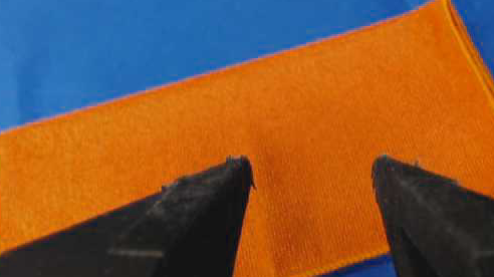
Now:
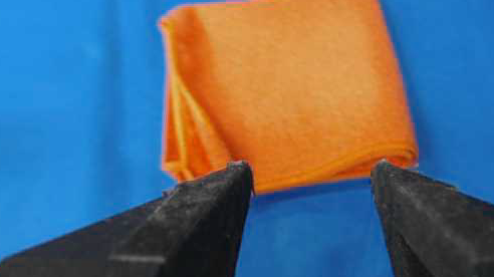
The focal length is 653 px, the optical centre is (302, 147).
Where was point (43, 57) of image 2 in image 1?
out of view
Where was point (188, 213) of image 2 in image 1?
on the gripper
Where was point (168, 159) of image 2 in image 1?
out of view
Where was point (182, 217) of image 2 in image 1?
on the gripper
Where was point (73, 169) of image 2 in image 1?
out of view
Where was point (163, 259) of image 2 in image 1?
on the gripper
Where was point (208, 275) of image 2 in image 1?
on the gripper
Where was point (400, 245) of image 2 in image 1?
on the gripper
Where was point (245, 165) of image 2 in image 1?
on the gripper
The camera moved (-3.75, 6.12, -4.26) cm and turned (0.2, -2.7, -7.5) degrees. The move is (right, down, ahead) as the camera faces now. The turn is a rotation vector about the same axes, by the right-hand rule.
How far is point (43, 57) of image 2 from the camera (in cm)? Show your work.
Same point in image 1: out of view, so can't triangulate
Estimated depth ≈ 42.9 cm
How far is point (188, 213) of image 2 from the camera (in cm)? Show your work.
Same point in image 1: it moves with the camera, so can't triangulate
Estimated depth ≈ 10.9 cm
